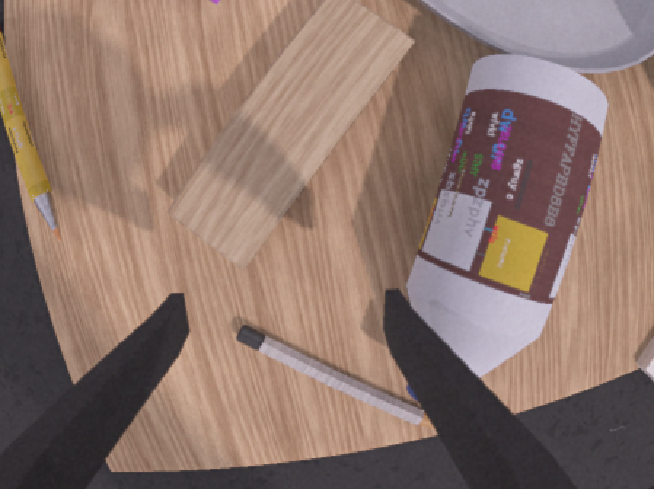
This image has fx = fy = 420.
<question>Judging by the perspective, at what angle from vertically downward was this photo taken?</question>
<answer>around 8°</answer>
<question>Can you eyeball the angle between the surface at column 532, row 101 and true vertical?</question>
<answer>around 62°</answer>
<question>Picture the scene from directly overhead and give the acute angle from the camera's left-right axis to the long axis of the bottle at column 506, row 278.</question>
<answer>around 73°</answer>
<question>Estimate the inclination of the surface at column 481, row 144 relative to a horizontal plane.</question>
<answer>around 57°</answer>
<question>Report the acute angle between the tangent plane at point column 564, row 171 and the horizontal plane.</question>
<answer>around 6°</answer>
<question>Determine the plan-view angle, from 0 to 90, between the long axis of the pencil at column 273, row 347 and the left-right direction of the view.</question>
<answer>around 29°</answer>
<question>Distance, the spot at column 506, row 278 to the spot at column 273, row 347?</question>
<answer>around 11.2 centimetres</answer>
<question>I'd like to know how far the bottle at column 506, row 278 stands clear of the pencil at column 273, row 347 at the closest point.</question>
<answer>around 2.2 centimetres</answer>
